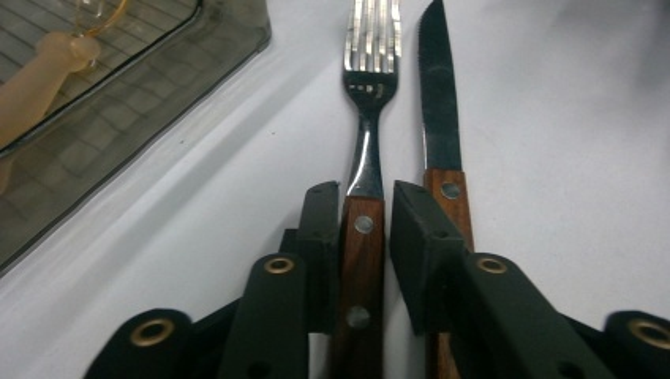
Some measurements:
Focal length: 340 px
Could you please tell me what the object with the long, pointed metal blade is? A knife
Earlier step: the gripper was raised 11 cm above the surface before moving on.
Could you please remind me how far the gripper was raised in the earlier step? 11 cm
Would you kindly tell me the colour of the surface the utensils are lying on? White
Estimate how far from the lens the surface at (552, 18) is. 16.6 centimeters
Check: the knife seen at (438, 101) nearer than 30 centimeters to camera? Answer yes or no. yes
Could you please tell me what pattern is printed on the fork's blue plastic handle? The fork's handle isn't blue plastic; it is brown wood with metal rivets.
